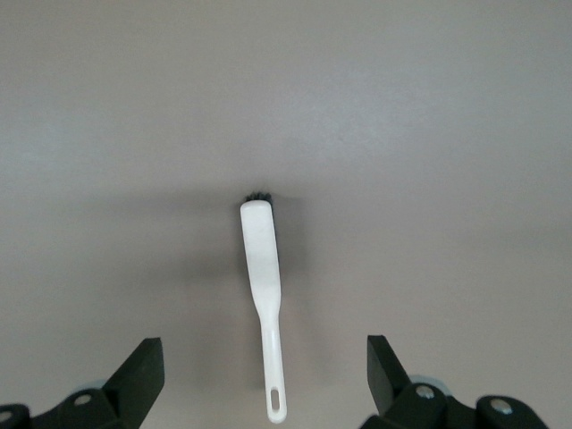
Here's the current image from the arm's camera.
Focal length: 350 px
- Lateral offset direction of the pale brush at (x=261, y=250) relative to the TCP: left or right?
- Left
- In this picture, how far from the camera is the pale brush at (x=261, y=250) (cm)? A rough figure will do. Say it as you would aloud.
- Forty-four centimetres
